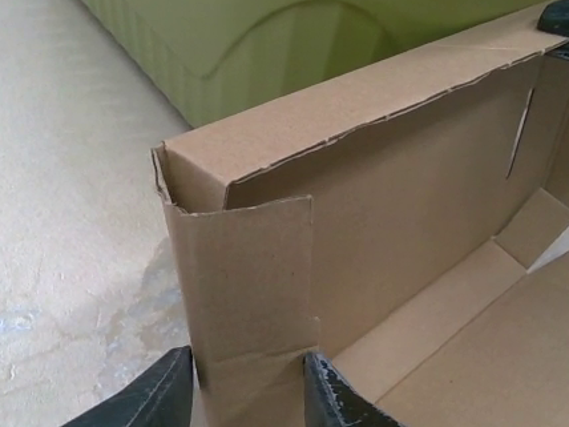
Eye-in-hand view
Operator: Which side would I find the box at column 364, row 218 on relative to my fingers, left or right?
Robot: right
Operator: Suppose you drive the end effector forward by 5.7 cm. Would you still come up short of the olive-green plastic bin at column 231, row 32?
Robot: yes
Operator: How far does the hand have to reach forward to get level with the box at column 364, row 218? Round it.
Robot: 0.07 m
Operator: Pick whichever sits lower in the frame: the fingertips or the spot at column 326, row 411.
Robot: the spot at column 326, row 411
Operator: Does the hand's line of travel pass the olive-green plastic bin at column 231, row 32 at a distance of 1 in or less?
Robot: no
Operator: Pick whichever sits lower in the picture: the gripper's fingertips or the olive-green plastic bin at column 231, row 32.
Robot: the gripper's fingertips
